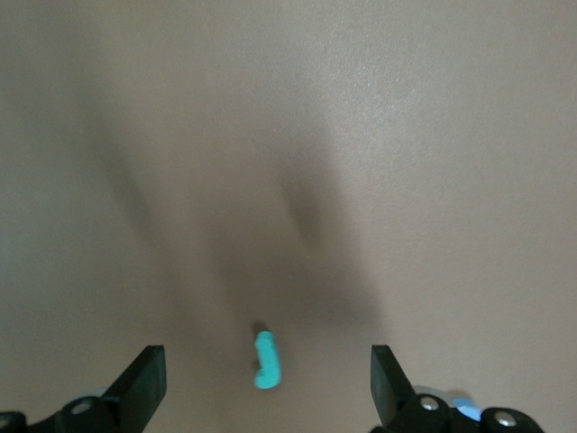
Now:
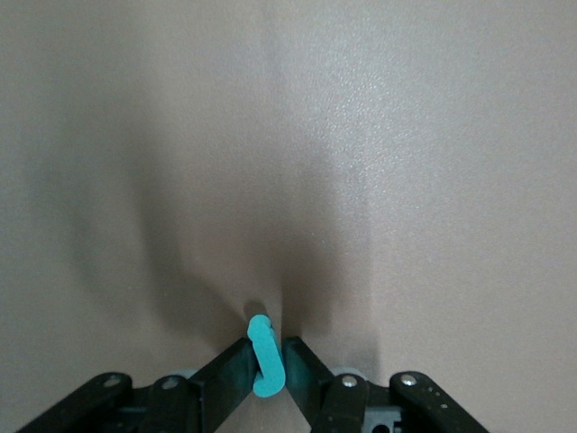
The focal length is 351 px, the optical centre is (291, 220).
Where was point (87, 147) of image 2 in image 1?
[115, 243]
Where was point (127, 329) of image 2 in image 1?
[170, 358]
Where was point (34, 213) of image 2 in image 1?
[92, 292]
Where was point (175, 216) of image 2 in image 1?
[184, 278]
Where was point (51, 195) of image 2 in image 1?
[100, 278]
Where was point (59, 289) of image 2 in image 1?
[120, 338]
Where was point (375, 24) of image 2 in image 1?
[292, 117]
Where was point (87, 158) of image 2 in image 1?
[116, 250]
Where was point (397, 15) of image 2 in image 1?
[307, 107]
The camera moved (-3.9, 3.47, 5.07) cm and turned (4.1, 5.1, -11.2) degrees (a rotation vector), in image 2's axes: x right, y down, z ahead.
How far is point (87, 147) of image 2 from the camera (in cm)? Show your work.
In image 1: (115, 243)
Lens distortion: small
Without the rotation = (115, 243) rotated by (-4.1, -5.1, 11.2) degrees = (70, 230)
Parallax in y = 230 - 147 = 83 px
Pixels from centre = 230 - 220 = 10 px
Depth = (focal length * move down - pixels from centre * move ahead) / parallax = (351 * 3.47 - 10 * 5.07) / 83 = (1217.97 - 50.7) / 83 = 1167.27 / 83 = 14.1 cm
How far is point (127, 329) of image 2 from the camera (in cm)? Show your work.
In image 1: (170, 358)
Lens distortion: small
Without the rotation = (170, 358) rotated by (-4.1, -5.1, 11.2) degrees = (101, 362)
Parallax in y = 362 - 329 = 33 px
Pixels from centre = 362 - 220 = 142 px
Depth = (focal length * move down - pixels from centre * move ahead) / parallax = (351 * 3.47 - 142 * 5.07) / 33 = (1217.97 - 719.94) / 33 = 498.03 / 33 = 15.1 cm
